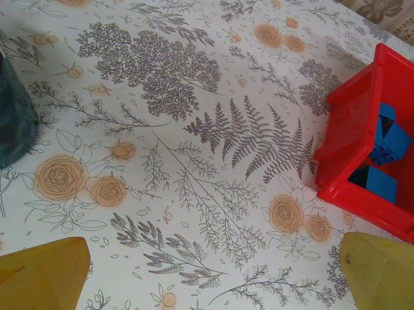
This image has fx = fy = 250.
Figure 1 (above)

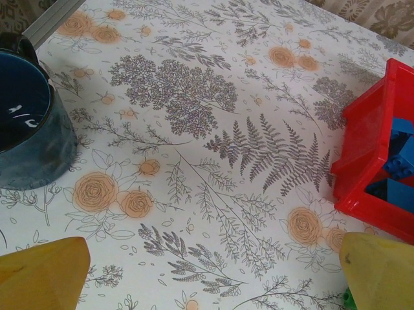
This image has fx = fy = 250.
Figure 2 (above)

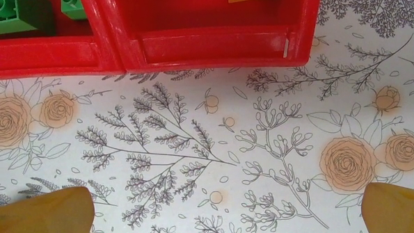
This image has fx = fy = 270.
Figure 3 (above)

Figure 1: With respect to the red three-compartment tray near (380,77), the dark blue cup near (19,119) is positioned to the left in the frame.
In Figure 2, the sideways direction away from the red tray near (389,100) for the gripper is left.
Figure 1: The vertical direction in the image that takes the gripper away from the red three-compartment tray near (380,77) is down.
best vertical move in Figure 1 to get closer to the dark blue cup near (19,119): up
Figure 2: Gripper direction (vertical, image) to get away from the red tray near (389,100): down.
